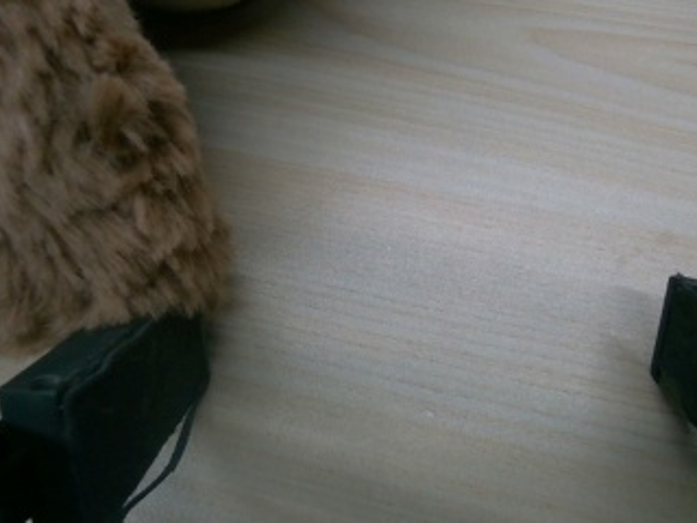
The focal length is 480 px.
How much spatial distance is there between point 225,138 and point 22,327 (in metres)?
0.069

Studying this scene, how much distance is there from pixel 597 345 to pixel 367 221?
59 mm

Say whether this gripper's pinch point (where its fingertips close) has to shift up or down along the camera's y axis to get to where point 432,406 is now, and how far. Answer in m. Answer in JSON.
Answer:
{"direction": "down", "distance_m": 0.023}

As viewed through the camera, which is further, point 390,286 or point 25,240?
point 390,286

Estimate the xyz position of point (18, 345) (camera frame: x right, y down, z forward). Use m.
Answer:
(-0.055, 0.014, 0.083)

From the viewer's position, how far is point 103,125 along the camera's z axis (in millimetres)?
76

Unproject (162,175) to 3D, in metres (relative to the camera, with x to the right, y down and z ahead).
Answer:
(-0.031, -0.014, 0.081)

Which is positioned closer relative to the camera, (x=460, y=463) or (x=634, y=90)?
(x=460, y=463)

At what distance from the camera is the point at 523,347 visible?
9.8 cm

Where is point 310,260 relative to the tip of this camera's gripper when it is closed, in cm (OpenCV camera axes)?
(-2.7, -0.7, 0.1)

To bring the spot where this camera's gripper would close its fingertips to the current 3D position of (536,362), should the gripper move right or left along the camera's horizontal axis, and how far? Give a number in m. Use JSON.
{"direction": "right", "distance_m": 0.022}

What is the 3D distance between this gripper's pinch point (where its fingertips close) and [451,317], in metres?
0.011

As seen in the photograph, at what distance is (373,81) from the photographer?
136mm

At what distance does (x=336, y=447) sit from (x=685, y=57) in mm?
147

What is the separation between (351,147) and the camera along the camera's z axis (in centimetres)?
12.6

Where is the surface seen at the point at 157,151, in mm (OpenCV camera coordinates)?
(-31, -18, 81)

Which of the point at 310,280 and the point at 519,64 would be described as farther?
the point at 519,64

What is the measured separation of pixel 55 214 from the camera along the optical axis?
0.255 ft

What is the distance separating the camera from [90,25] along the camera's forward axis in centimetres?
7.5

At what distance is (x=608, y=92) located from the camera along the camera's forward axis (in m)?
0.128

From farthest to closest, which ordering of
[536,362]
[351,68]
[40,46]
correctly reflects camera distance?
[351,68] → [536,362] → [40,46]

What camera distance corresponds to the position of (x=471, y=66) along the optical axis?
13.6 cm

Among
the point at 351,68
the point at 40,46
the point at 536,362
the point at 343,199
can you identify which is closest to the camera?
the point at 40,46

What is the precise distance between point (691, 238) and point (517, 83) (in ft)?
0.204

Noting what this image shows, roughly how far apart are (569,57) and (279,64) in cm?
8.6

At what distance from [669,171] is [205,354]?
0.392 ft

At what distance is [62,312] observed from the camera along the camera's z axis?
0.081 metres
